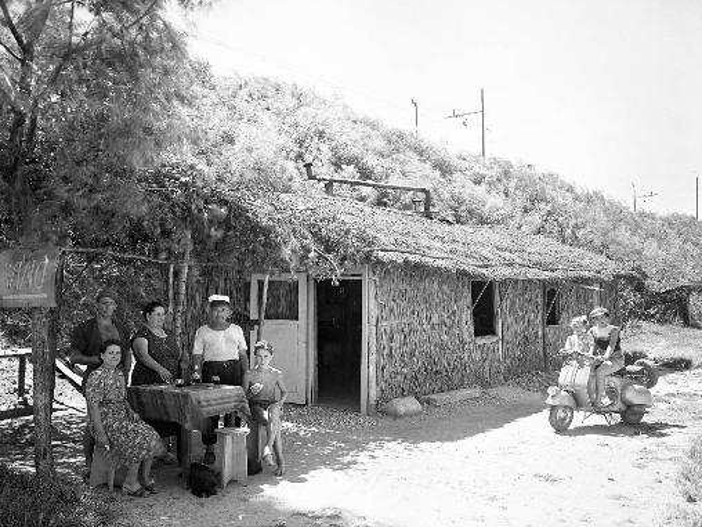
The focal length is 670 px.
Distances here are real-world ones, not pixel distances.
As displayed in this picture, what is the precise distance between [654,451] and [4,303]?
6917 mm

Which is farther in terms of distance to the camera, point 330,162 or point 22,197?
point 330,162

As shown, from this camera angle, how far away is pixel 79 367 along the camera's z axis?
9.67 m

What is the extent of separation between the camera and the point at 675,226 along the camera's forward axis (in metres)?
50.5

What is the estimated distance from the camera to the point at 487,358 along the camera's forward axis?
40.9 ft

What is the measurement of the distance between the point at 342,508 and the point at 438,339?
5788mm

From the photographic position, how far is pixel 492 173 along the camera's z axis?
39.2 meters

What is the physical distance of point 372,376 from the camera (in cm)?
981

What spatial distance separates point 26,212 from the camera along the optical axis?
592cm

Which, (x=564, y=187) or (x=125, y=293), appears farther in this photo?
(x=564, y=187)

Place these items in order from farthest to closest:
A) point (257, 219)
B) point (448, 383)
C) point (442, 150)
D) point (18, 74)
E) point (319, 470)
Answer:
1. point (442, 150)
2. point (448, 383)
3. point (257, 219)
4. point (319, 470)
5. point (18, 74)

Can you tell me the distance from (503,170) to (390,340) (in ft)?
105

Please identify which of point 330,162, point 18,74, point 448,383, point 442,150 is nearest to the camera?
point 18,74

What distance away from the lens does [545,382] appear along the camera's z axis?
43.9 feet

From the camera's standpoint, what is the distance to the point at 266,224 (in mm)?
8938

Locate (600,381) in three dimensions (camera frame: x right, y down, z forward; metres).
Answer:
(3.26, 1.54, 8.85)

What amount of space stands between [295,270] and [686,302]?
22279mm

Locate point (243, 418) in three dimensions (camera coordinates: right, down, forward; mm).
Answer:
(-1101, 1590, 6878)

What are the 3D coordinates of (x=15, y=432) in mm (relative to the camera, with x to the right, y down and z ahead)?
(-4176, 2100, 8281)

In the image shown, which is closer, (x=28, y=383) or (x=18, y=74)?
(x=18, y=74)

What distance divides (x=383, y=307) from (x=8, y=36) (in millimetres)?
6099

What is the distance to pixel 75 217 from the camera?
21.5 feet

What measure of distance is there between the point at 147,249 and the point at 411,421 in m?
4.39
